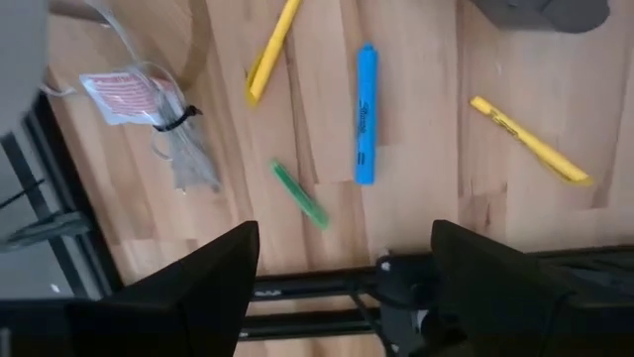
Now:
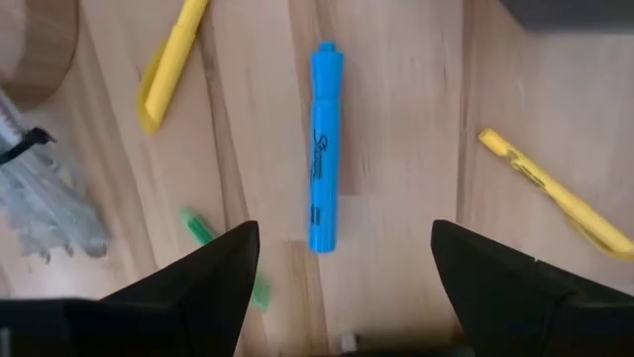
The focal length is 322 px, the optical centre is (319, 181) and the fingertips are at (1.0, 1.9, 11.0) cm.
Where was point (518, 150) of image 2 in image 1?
[497, 109]
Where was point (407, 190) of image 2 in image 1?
[423, 141]
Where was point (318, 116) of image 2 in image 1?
[362, 92]
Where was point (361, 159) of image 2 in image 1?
[391, 119]
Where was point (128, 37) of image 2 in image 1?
[239, 46]
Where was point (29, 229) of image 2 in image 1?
[180, 172]
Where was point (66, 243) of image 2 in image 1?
[197, 183]
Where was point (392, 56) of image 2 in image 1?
[410, 49]
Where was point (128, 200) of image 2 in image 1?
[233, 155]
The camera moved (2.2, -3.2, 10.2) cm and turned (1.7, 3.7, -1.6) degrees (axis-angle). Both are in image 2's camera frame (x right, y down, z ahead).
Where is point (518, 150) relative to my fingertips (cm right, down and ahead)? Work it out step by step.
In image 1: (497, 109)
Lens distortion: small
Without the rotation = (497, 109) rotated by (-1.7, -3.7, 1.6) degrees = (472, 126)
Disparity in x = 472 - 518 = -46 px
Pixels from centre = 472 - 319 = 153 px
Depth = (focal length * move right - pixels from centre * move ahead) / disparity = (322 * 2.2 - 153 * 10.2) / (-46) = (708.4 - 1560.6) / (-46) = -852.2 / (-46) = 18.5 cm
Right of the camera = (x - centre x) * depth / focal length = (518 - 319) * 18.5 / 322 = 11.4 cm
Down from the camera = (y - centre y) * depth / focal length = (150 - 181) * 18.5 / 322 = -1.8 cm
Offset = (right, down, depth) - fingertips = (11.4, -1.8, 18.5) - (1.0, 1.9, 11.0) = (10.4, -3.7, 7.5) cm
Is that point where the fingertips would close? no
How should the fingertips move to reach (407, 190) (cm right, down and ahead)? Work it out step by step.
In image 1: (423, 141)
Lens distortion: small
Without the rotation = (423, 141) rotated by (-1.7, -3.7, 1.6) degrees = (401, 154)
Disparity in y = 154 - 190 = -36 px
Pixels from centre = 154 - 181 = -27 px
Depth = (focal length * move down - pixels from centre * move ahead) / disparity = (322 * (-3.2) - (-27) * 10.2) / (-36) = (-1030.4 - (-275.4)) / (-36) = -755 / (-36) = 21.0 cm
Right of the camera = (x - centre x) * depth / focal length = (407 - 319) * 21.0 / 322 = 5.7 cm
Down from the camera = (y - centre y) * depth / focal length = (190 - 181) * 21.0 / 322 = 0.6 cm
Offset = (right, down, depth) - fingertips = (5.7, 0.6, 21.0) - (1.0, 1.9, 11.0) = (4.7, -1.3, 10.0) cm
Is that point where the fingertips would close? no
